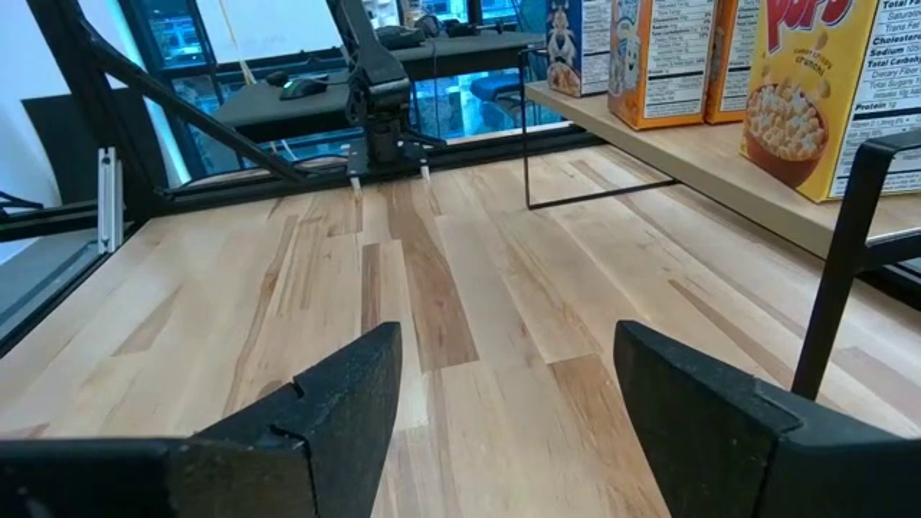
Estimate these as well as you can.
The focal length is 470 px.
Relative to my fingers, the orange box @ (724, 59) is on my right.
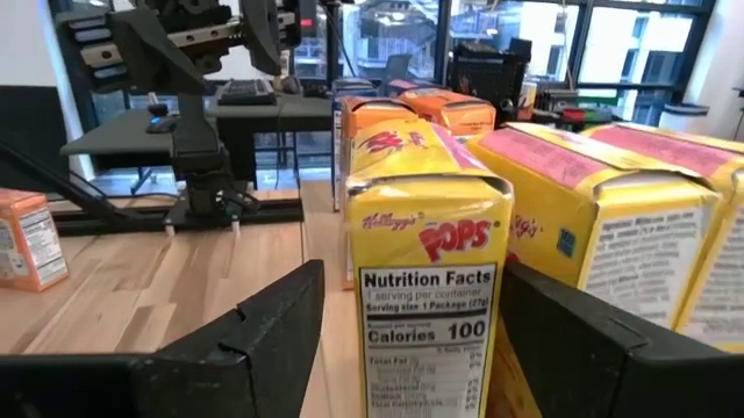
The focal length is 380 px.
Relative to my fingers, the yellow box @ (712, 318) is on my right.
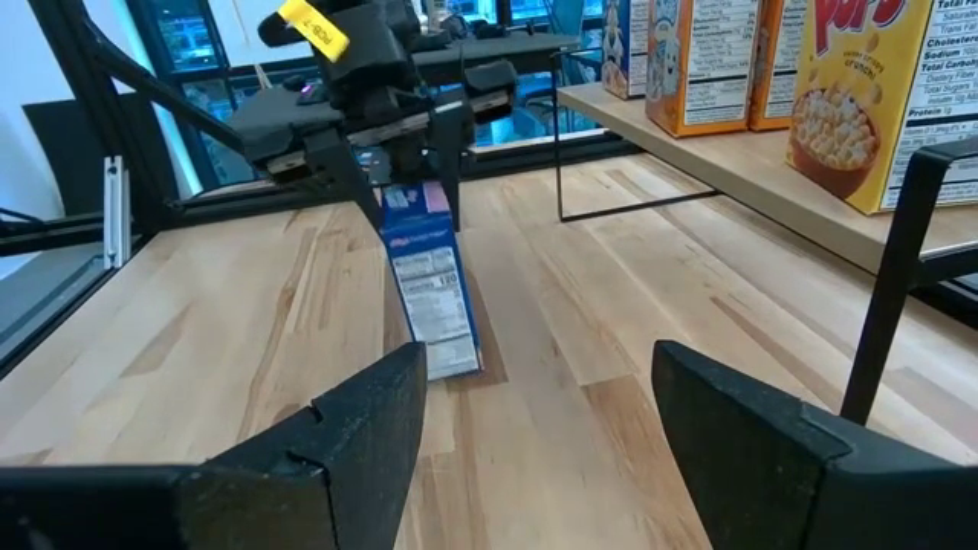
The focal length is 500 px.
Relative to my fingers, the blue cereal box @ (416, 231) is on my left.
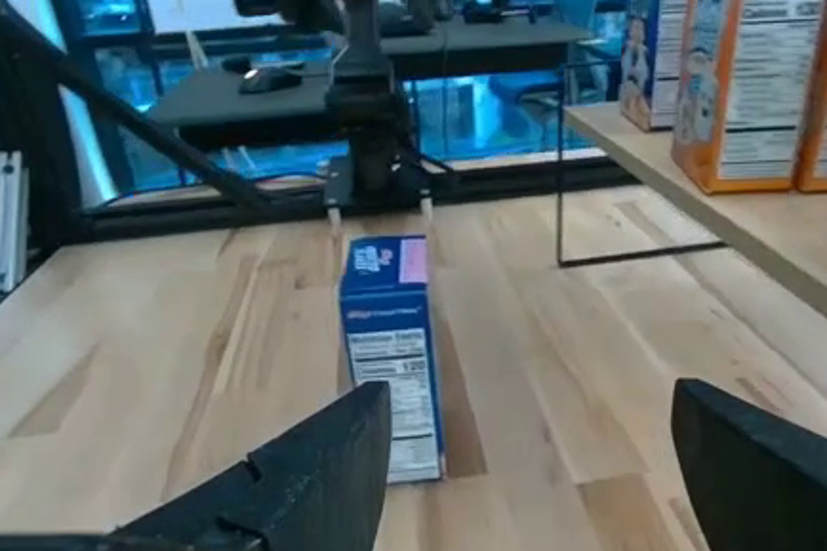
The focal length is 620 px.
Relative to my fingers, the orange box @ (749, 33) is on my right.
